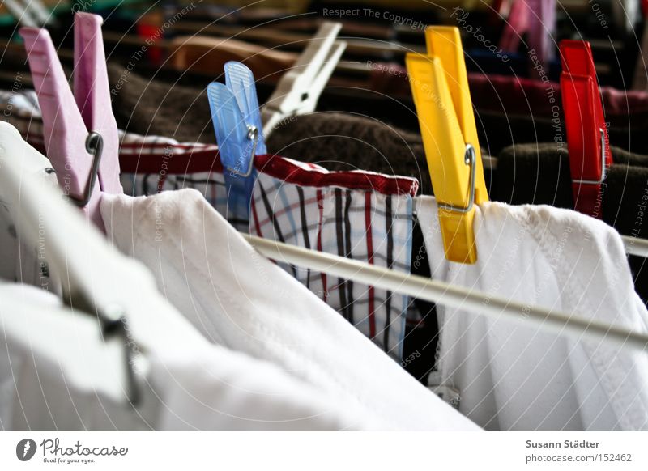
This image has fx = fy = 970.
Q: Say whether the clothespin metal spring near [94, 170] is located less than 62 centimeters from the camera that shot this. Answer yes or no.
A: Yes.
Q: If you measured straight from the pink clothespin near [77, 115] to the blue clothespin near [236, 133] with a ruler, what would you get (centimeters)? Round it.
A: 6 centimeters.
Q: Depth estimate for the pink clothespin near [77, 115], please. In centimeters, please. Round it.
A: 29 centimeters.
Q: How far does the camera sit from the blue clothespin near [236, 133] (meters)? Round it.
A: 0.33 meters.
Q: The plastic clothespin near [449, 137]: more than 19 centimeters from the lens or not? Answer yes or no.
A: Yes.
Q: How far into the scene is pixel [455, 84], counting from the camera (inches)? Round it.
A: 12 inches.
